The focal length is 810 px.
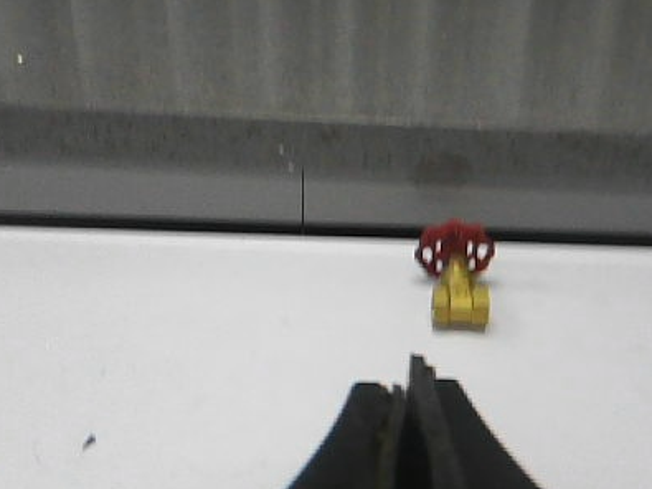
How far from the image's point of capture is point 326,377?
454mm

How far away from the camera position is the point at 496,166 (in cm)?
56.7

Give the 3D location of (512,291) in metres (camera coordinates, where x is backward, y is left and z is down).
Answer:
(-0.535, -0.125, 0.032)

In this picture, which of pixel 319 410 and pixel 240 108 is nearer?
pixel 319 410

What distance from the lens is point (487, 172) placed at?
22.47 inches

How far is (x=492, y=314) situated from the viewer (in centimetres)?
51.1

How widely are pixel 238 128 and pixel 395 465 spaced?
485 millimetres

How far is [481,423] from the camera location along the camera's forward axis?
0.107 meters

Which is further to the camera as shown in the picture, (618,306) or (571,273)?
(571,273)

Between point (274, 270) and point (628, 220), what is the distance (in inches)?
10.31

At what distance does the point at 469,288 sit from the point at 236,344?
5.69 inches

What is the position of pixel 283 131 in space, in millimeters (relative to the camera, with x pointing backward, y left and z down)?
(-565, 29, -78)

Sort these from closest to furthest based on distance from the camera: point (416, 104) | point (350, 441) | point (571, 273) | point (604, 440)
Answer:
point (350, 441) < point (604, 440) < point (571, 273) < point (416, 104)

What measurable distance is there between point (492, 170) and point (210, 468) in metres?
0.294

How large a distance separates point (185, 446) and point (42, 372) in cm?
10.6

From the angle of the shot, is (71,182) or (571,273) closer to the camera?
(571,273)

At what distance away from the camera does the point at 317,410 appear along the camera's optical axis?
0.428 m

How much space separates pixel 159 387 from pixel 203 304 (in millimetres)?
85

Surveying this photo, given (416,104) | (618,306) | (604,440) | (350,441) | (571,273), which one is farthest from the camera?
(416,104)

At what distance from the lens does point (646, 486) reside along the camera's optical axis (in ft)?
1.231

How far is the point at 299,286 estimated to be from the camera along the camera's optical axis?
21.36 inches

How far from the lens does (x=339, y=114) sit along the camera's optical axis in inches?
22.27

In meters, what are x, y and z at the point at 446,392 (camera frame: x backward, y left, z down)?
(-0.119, -0.018, 0.022)
